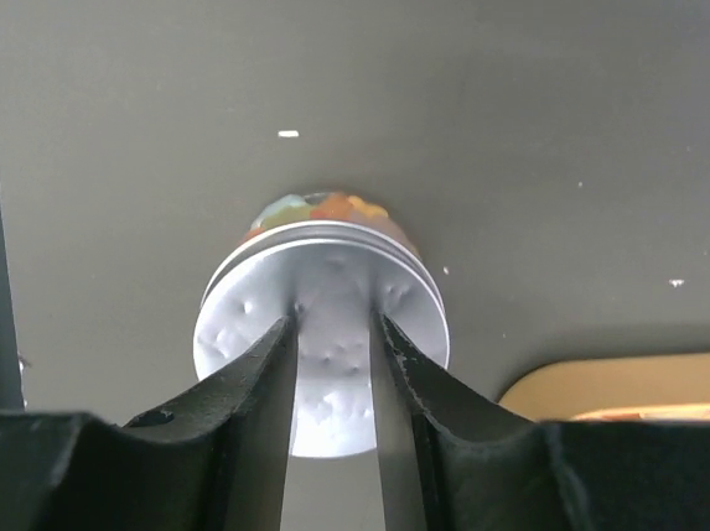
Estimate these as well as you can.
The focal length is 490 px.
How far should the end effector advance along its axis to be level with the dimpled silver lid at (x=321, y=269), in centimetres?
approx. 0.9 centimetres
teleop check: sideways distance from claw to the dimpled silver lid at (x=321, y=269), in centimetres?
left 0.3 centimetres
